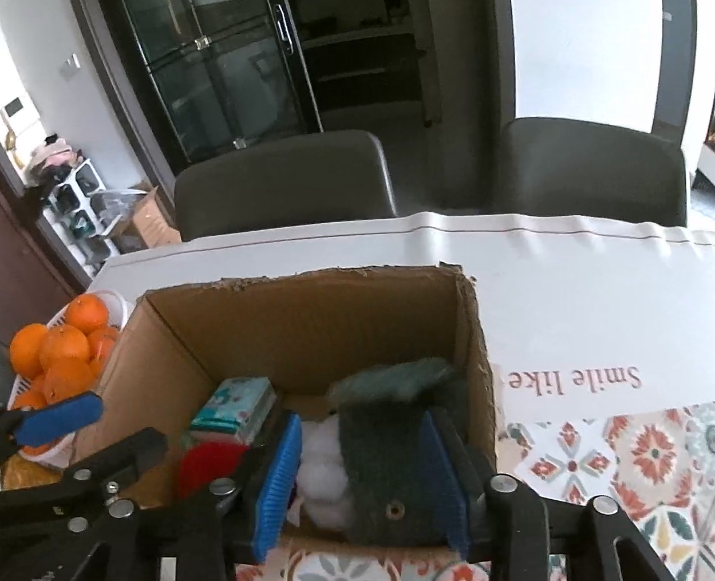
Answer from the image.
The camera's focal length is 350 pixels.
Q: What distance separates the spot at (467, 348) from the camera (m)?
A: 0.186 m
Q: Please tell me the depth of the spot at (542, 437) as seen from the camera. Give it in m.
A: 0.250 m
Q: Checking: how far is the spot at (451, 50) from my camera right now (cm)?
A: 110.3 cm
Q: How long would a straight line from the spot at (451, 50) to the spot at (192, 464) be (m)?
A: 1.466 m
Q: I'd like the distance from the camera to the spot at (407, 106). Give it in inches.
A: 107.7 in
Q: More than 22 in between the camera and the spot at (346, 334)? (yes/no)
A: no
